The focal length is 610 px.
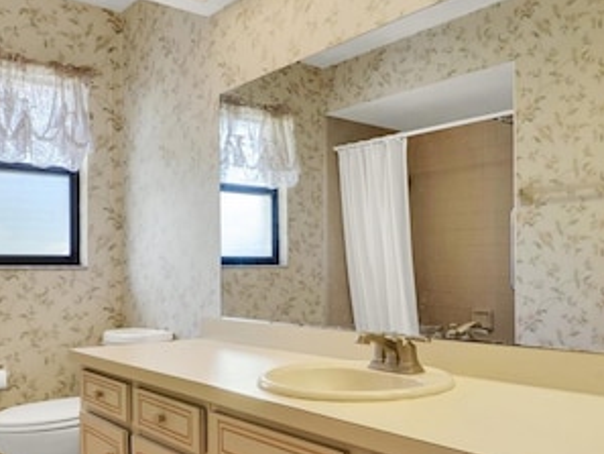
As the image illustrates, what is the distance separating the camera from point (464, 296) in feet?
5.11

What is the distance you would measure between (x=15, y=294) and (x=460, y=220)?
239 cm

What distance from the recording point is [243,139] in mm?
2448

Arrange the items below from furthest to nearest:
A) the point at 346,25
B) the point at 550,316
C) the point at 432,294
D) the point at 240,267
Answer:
the point at 240,267, the point at 346,25, the point at 432,294, the point at 550,316

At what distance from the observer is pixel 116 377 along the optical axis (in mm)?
1949

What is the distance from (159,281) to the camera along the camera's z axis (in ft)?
10.0

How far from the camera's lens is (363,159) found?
1.89m

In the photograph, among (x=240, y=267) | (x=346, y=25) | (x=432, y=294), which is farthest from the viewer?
(x=240, y=267)

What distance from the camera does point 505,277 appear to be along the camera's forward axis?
4.85 ft

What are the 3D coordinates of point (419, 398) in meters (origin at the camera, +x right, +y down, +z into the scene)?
(0.25, 0.36, 1.25)

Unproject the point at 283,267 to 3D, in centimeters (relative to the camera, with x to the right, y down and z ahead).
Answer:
(-6, 15, 223)

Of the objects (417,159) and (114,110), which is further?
(114,110)

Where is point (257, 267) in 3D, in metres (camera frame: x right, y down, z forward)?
(-0.17, 0.16, 2.36)

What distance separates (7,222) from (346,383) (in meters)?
2.28

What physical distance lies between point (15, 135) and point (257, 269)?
1.52 metres

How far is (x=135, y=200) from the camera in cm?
330

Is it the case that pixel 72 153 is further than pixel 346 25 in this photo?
Yes

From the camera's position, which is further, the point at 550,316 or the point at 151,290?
the point at 151,290

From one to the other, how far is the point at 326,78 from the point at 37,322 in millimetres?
2015

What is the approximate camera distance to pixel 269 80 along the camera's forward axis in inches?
91.5

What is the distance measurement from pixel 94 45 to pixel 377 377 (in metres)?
2.65

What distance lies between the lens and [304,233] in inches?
82.8

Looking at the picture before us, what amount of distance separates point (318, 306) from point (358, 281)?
217 mm
